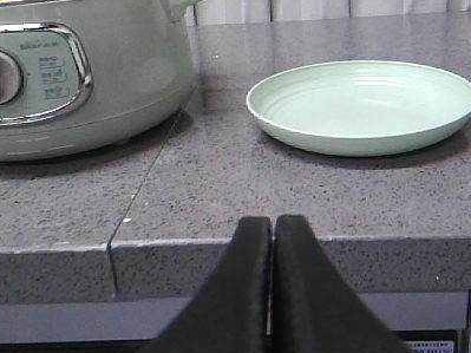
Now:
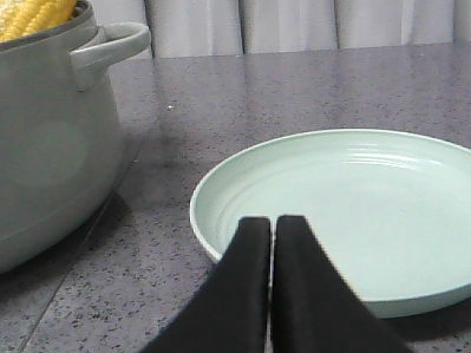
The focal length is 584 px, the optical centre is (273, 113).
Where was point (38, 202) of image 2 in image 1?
[149, 91]
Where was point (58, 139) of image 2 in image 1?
[160, 51]
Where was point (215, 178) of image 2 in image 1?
[261, 88]
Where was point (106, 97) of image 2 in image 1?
[186, 30]
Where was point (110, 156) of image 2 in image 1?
[188, 71]
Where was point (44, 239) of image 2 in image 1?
[150, 118]
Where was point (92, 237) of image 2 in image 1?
[176, 127]
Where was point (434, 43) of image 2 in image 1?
[431, 12]
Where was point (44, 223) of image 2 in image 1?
[151, 107]
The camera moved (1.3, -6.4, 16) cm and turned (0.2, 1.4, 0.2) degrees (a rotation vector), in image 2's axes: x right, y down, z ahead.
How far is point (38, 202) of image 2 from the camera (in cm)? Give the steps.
Same point in image 1: (149, 91)
Lens distortion: small
With the camera's turn undone = (149, 91) rotated by (-0.2, -1.4, -0.2) degrees = (134, 93)
Disparity in y = 93 - 202 = -109 px
Pixels from centre = 93 - 113 = -20 px
Depth = (focal length * move down - pixels from centre * move ahead) / disparity = (584 * (-6.4) - (-20) * 16) / (-109) = (-3737.6 - (-320)) / (-109) = -3417.6 / (-109) = 31.4 cm
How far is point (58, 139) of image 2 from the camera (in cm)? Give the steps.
Same point in image 1: (160, 51)
Lens distortion: small
With the camera's turn undone = (160, 51) rotated by (-0.2, -1.4, -0.2) degrees = (145, 53)
Disparity in x = 145 - 58 = 87 px
Pixels from centre = 145 - 273 = -128 px
Depth = (focal length * move right - pixels from centre * move ahead) / disparity = (584 * 1.3 - (-128) * 16) / 87 = (759.2 - (-2048)) / 87 = 2807.2 / 87 = 32.3 cm
